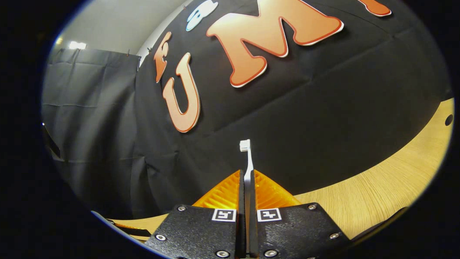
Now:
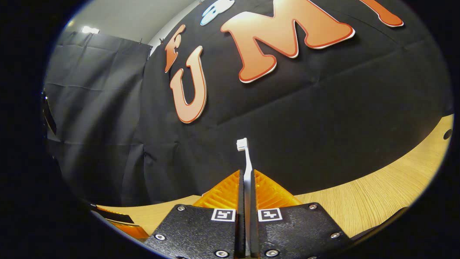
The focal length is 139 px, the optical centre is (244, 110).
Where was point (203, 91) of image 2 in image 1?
[196, 99]
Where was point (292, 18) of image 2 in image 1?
[279, 16]
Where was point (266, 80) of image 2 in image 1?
[258, 82]
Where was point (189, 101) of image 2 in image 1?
[183, 110]
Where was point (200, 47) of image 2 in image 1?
[188, 54]
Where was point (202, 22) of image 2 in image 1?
[187, 28]
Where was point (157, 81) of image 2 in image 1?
[149, 92]
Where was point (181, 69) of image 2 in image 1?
[171, 78]
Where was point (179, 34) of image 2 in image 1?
[166, 41]
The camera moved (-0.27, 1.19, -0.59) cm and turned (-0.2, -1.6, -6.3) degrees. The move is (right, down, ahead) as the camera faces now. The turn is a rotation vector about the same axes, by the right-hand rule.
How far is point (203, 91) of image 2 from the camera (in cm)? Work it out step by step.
In image 1: (196, 99)
Lens distortion: small
Corrected for the turn = (196, 99) rotated by (0.2, 1.6, 6.3) degrees = (202, 94)
Shift in y = 94 − 91 = 3 px, too small to triangulate
Estimated depth ≈ 48.6 cm
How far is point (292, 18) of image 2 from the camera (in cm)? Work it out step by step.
In image 1: (279, 16)
Lens distortion: too large to triangulate
Estimated depth ≈ 28.3 cm
